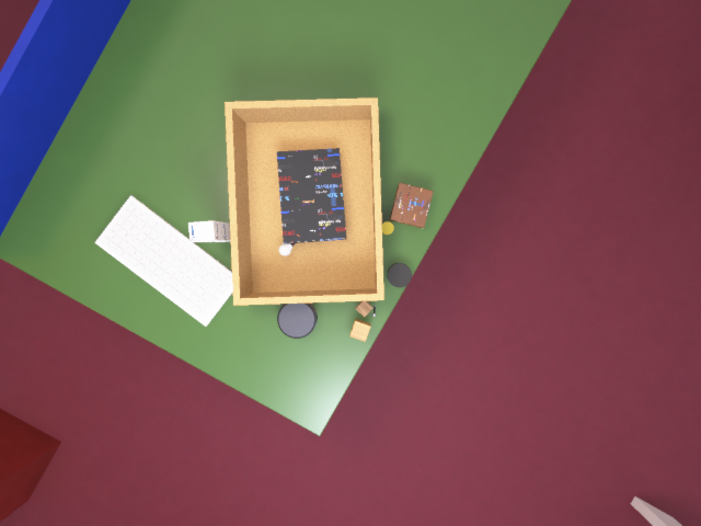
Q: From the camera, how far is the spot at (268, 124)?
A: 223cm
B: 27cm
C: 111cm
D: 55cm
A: C
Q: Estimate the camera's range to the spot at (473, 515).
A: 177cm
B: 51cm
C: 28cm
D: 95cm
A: A
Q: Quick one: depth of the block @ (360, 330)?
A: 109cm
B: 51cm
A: A
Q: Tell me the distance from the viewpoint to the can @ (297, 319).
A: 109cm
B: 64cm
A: A
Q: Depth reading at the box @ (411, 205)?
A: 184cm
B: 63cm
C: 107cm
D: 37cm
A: C
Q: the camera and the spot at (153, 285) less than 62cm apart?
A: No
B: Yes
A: A
